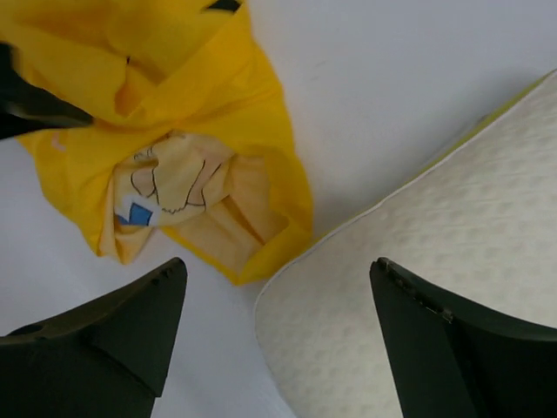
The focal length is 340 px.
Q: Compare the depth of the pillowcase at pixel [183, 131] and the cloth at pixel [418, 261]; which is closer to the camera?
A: The cloth
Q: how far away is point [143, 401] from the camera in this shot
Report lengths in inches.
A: 4.0 in
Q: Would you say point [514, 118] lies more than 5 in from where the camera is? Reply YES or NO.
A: YES
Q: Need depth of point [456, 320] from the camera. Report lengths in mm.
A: 80 mm
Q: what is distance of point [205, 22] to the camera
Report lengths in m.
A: 0.299 m
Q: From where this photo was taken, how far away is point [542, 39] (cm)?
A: 32.8 cm
